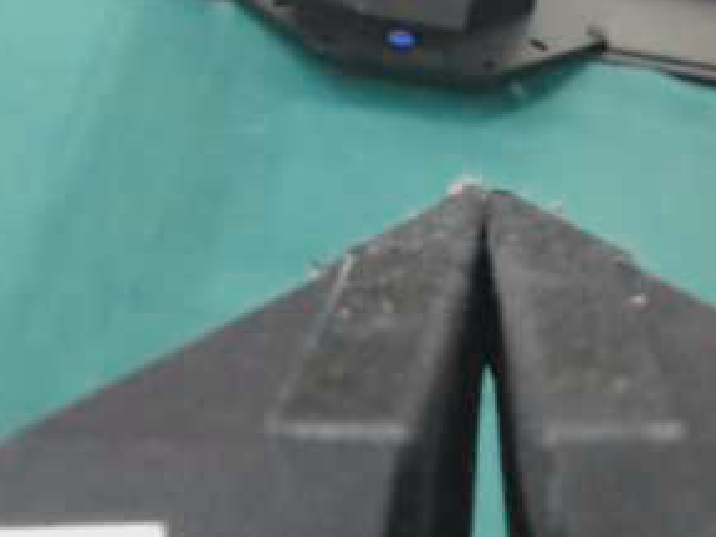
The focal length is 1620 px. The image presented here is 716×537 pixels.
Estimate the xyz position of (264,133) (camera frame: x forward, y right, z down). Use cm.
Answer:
(70.9, -4.1, -5.9)

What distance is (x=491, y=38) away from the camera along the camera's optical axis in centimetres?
76.7

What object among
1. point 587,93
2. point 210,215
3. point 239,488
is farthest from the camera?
point 587,93

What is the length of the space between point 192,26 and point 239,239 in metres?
0.172

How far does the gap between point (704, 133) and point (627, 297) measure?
2.228ft

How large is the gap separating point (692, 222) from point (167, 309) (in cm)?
24.1

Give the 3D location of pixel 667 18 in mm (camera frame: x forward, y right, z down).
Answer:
(865, 168, -136)

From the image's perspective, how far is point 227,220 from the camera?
0.654m

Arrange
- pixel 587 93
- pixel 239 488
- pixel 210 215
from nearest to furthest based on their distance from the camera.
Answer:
1. pixel 239 488
2. pixel 210 215
3. pixel 587 93

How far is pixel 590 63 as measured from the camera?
2.642ft

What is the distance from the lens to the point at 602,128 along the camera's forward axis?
2.487 feet

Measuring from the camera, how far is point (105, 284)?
608 millimetres

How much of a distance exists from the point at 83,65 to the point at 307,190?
0.129 m

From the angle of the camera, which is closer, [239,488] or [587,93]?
[239,488]

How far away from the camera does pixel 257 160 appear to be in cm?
69.2

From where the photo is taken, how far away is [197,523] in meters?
0.075

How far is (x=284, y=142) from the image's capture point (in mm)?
706

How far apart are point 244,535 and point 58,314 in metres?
0.526

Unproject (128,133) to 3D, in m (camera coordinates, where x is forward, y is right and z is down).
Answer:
(0.693, -0.097, -0.058)

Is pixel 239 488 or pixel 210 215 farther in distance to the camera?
pixel 210 215

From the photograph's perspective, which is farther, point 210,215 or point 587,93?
point 587,93

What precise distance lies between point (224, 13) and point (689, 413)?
72.6cm

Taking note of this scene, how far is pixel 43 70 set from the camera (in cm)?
72.5
